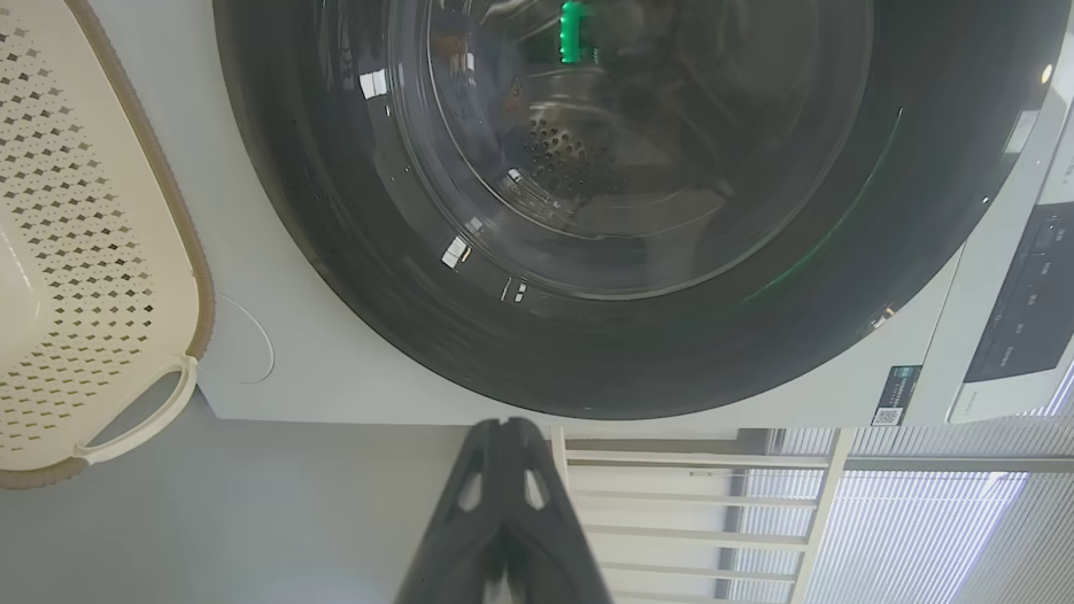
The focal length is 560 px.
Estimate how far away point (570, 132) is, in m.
0.393
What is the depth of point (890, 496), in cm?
162.8
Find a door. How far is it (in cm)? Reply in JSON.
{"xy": [634, 335], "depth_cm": 41.0}
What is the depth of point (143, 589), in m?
0.511
